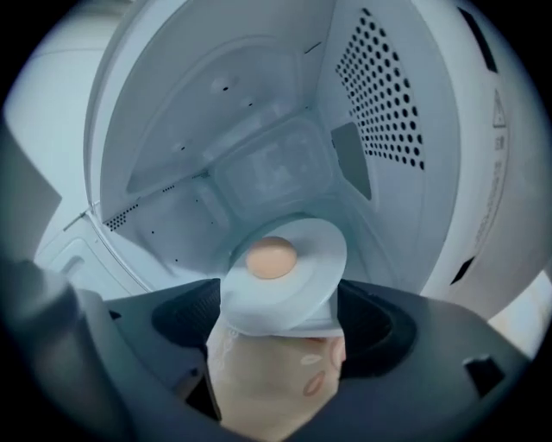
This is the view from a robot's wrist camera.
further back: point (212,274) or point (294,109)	Point (212,274).
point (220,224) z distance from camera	31.0cm.
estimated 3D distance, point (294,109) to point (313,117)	4.2cm.
